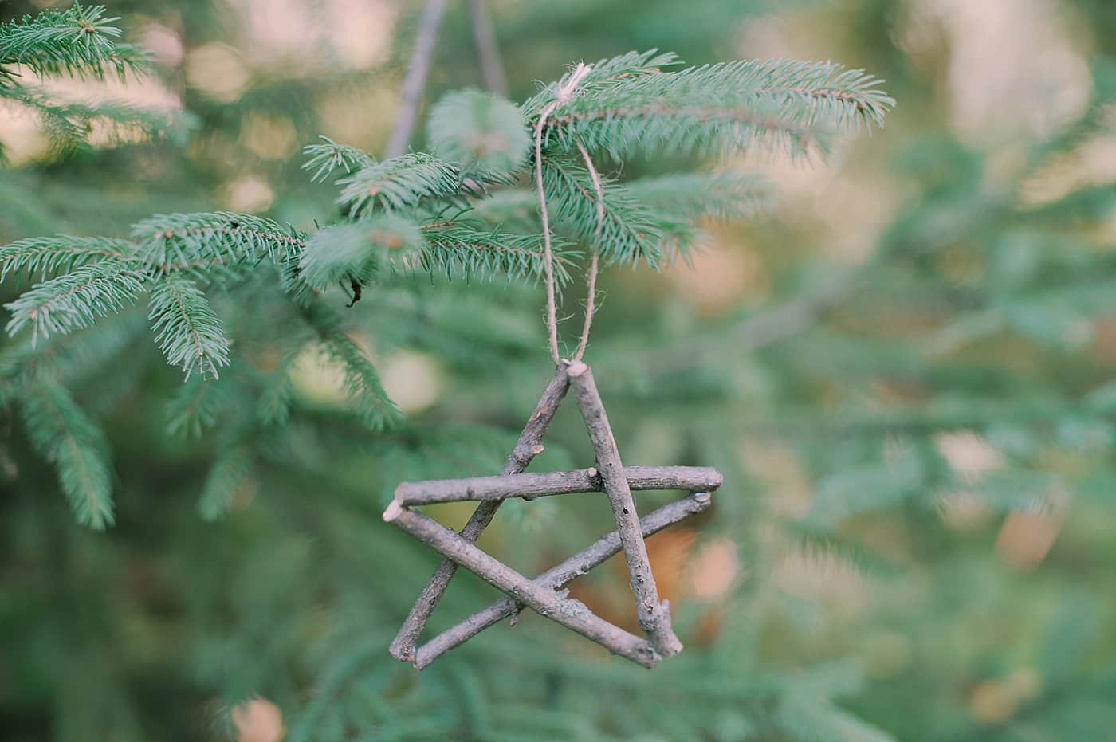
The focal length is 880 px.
how big is the loop of string lengthwise
Round it. Don't use digits.
nine centimetres
What width must the gripper clear to close on the loop of string? Round it. Don't use digits.
two centimetres
Depth of the wooden stick at [556, 484] from the viewer? Round it. Don't use digits.
twenty-nine centimetres
Quick check: the wooden stick at [556, 484] wider than 2 centimetres? Answer yes or no.
no
Where along the depth axis is the evergreen branch at [717, 107], counting from the camera? Round it. Don't use digits.
twenty-eight centimetres
wondering how long the wooden stick at [556, 484] is
Round it. Don't use digits.
eleven centimetres
